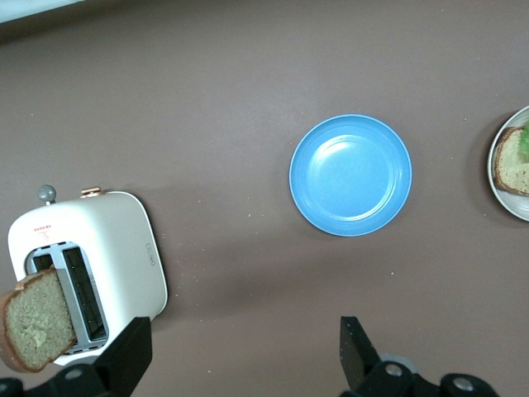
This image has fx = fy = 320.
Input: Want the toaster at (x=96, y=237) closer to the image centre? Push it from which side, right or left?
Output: left
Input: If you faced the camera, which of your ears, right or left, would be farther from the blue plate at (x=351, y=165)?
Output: right
